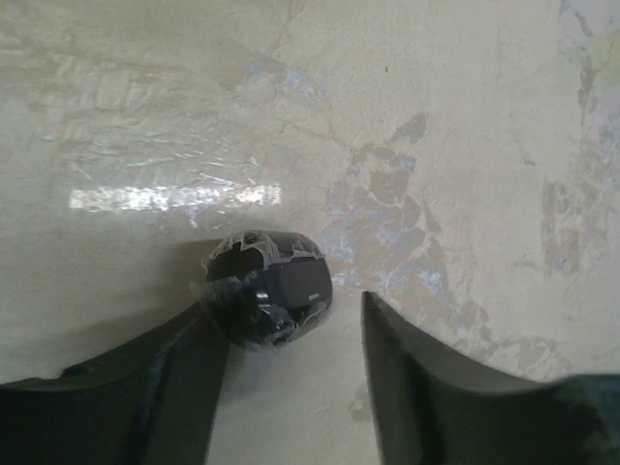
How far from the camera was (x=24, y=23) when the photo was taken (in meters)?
0.12

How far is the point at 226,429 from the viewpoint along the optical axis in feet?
0.50

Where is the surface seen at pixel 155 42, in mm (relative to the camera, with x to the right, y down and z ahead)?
(-59, -71, 138)

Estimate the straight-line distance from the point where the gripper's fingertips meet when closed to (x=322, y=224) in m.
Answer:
0.04

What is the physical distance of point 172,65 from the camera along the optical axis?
0.465 feet

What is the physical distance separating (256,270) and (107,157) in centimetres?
6.7

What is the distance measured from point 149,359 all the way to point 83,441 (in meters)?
0.02

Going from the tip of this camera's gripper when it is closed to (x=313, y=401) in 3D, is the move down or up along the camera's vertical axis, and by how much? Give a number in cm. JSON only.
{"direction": "down", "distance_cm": 5.3}

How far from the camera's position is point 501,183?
268mm

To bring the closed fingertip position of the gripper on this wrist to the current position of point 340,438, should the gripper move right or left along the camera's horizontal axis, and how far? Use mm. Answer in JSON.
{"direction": "right", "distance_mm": 20}

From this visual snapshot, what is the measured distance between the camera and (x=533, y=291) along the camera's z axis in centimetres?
29.3

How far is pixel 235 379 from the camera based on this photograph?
15.5 centimetres

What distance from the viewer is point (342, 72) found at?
188mm

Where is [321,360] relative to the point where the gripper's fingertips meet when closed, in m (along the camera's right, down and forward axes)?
(0.011, 0.035, 0.031)

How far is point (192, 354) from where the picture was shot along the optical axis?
0.10 meters

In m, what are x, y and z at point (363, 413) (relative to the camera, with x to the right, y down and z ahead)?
(0.024, 0.091, 0.193)

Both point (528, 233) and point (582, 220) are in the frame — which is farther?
point (582, 220)

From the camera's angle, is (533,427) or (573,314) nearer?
(533,427)

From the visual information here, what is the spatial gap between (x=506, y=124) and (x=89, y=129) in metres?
0.26

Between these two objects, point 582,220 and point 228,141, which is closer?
point 228,141

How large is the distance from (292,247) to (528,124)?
252 millimetres

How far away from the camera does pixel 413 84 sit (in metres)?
0.22

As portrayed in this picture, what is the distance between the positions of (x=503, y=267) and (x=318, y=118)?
178 mm

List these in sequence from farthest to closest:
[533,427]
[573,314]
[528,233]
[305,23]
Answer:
[573,314] → [528,233] → [305,23] → [533,427]

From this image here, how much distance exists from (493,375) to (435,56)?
0.692ft

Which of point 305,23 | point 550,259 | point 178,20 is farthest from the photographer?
point 550,259

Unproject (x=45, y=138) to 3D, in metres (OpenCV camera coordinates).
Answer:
(-0.087, -0.031, 0.119)
